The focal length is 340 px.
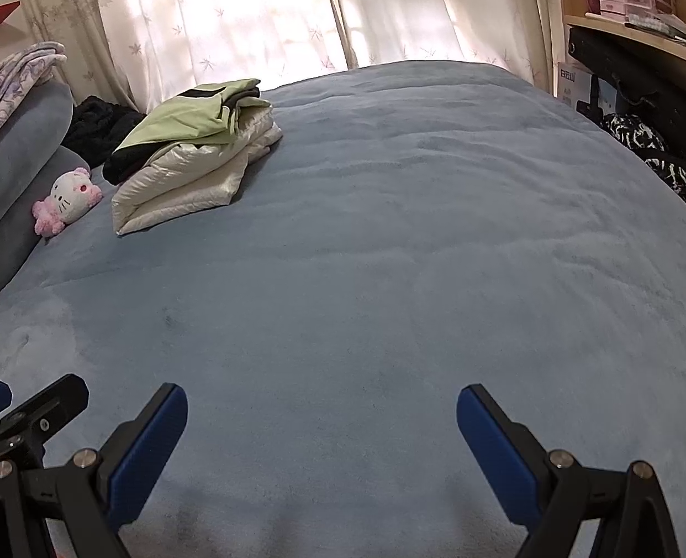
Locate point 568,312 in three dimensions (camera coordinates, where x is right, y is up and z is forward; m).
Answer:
(0.213, -0.029, 0.266)

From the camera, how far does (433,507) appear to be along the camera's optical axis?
181mm

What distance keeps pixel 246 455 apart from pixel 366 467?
0.094m

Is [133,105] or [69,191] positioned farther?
[133,105]

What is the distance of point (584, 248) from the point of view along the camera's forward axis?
313 mm

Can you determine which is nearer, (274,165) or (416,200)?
(416,200)

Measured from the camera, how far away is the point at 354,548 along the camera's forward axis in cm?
16.9

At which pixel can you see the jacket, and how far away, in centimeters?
(189, 180), 50.1 centimeters

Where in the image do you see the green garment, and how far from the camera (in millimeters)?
(189,116), 504 millimeters

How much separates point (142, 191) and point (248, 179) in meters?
0.192

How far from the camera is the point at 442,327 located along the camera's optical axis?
0.953 ft

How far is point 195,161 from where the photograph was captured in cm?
46.7

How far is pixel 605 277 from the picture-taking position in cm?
27.6

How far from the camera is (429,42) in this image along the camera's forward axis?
1.051m

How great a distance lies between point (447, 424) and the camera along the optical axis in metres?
0.224

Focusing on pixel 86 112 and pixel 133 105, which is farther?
pixel 133 105

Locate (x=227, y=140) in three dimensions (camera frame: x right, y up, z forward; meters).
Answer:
(-0.184, 0.226, 0.492)

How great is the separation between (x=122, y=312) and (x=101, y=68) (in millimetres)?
1466

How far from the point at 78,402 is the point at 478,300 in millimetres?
318
